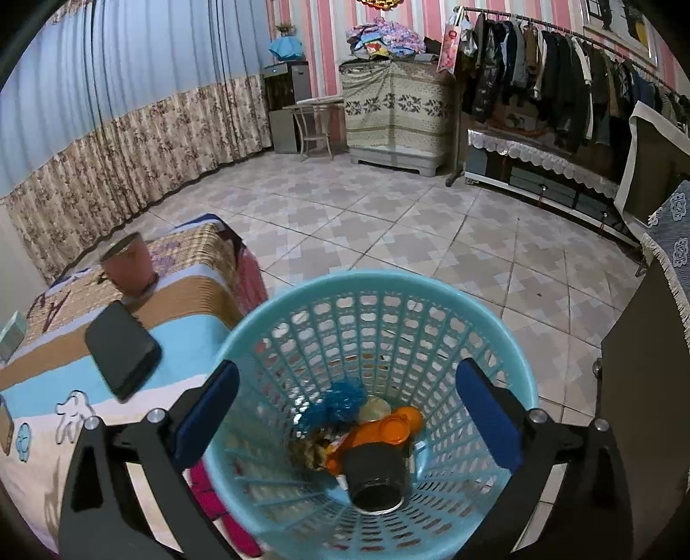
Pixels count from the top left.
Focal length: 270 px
Find the depth of point (x=532, y=384). Use a full sentence.
Point (x=532, y=384) sits 15.0 cm from the camera.

Find the depth of point (x=462, y=374). Use a full sentence.
Point (x=462, y=374) sits 9.8 cm from the camera.

Find the depth of point (x=317, y=324). Use a full sentence.
Point (x=317, y=324) sits 26.6 cm from the camera.

Find the depth of point (x=281, y=75). Use a full sentence.
Point (x=281, y=75) sits 200.0 cm from the camera.

Find the depth of point (x=350, y=471). Use a full sentence.
Point (x=350, y=471) sits 23.7 cm from the camera.

Find the depth of point (x=312, y=150). Use a full sentence.
Point (x=312, y=150) sits 240.8 cm from the camera.

Given 51 cm, is point (x=397, y=229) nearer the camera than that?
nope

